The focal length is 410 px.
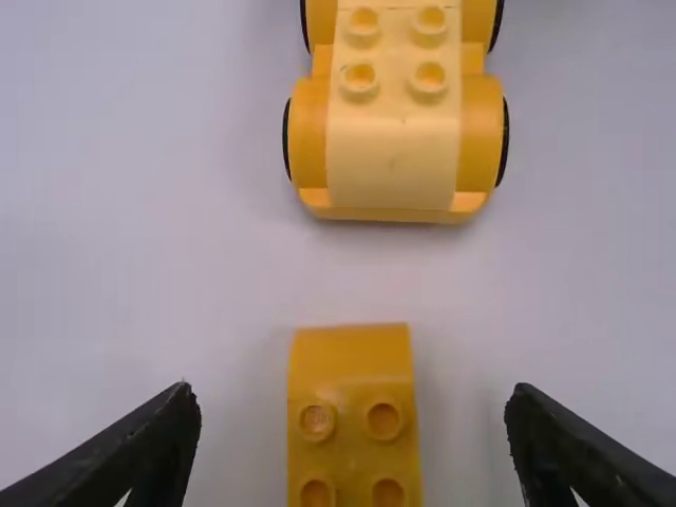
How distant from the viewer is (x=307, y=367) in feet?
0.33

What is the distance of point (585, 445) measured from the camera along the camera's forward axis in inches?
2.55

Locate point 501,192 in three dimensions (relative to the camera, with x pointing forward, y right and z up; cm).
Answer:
(13.1, 4.9, 2.1)

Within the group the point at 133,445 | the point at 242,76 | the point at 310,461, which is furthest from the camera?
the point at 242,76

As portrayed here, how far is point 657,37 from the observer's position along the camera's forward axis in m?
0.14

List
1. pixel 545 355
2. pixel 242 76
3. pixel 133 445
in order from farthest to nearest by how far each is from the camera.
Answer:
pixel 242 76 > pixel 545 355 > pixel 133 445

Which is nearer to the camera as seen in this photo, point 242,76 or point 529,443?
point 529,443

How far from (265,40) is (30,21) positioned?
0.10 meters

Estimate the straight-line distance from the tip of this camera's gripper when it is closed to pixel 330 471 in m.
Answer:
0.01

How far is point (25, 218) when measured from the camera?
145 millimetres

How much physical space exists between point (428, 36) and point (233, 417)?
0.381 feet

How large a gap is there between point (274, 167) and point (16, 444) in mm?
117

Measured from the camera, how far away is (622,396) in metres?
0.11

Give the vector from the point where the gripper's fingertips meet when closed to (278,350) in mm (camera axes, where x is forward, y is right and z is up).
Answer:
(30, -21, 6)

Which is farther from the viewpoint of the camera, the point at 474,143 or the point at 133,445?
the point at 474,143

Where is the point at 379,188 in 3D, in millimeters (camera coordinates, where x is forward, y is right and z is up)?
(106, 8, 18)

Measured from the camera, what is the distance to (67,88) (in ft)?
0.52

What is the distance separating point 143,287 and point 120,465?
0.08 meters

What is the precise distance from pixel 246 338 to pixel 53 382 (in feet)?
0.21

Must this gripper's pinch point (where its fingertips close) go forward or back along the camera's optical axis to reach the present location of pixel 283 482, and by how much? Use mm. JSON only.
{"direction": "forward", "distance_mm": 21}

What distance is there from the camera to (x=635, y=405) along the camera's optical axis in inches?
4.41

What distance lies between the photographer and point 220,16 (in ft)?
0.52

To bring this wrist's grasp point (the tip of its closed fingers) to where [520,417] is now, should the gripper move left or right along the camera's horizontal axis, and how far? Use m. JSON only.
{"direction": "right", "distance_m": 0.037}

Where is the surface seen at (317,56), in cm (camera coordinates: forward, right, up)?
(12.0, -0.9, 5.9)

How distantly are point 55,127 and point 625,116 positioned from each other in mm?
201

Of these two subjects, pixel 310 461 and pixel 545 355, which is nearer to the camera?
pixel 310 461

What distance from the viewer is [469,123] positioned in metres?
0.10
